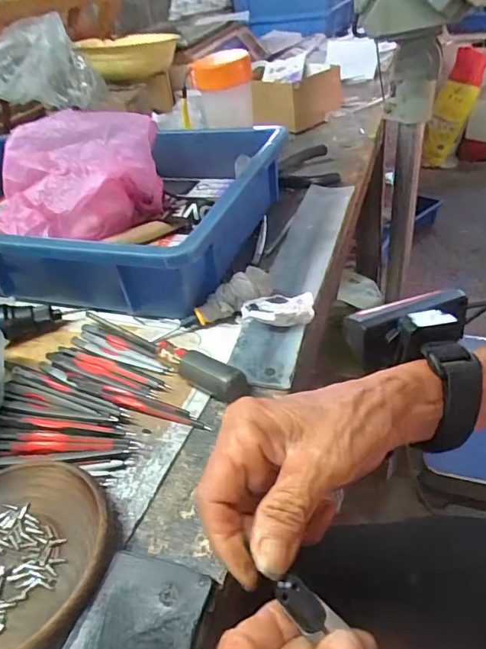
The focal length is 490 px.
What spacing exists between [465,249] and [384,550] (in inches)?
60.90

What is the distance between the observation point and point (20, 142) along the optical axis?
1.726 ft

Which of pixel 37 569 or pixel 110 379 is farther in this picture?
pixel 110 379

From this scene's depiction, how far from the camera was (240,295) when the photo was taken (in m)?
0.41

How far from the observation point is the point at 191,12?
4.533 ft

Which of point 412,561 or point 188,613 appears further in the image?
point 412,561

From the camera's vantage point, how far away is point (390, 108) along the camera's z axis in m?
0.73

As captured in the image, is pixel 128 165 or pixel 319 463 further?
pixel 128 165

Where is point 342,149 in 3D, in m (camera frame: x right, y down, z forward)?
(0.137, -0.241, 0.697)

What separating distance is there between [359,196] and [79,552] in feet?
1.60

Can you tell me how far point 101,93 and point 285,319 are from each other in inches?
23.76

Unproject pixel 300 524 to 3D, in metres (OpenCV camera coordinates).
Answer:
(0.025, 0.086, 0.211)

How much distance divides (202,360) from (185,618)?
0.17 meters

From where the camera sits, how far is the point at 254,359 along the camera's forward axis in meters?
0.37

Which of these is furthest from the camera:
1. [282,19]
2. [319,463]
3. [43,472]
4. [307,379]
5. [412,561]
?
[282,19]

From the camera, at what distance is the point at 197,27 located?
4.177 ft

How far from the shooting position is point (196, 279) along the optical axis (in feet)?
1.36

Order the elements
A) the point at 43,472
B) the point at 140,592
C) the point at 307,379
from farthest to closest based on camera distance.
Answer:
the point at 307,379 > the point at 43,472 > the point at 140,592

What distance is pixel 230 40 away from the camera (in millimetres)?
1172

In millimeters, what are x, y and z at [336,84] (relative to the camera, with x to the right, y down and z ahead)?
(145, -373, 792)

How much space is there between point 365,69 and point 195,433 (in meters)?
0.94

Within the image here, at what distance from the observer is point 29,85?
0.75 meters

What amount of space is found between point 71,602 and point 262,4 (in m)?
1.45
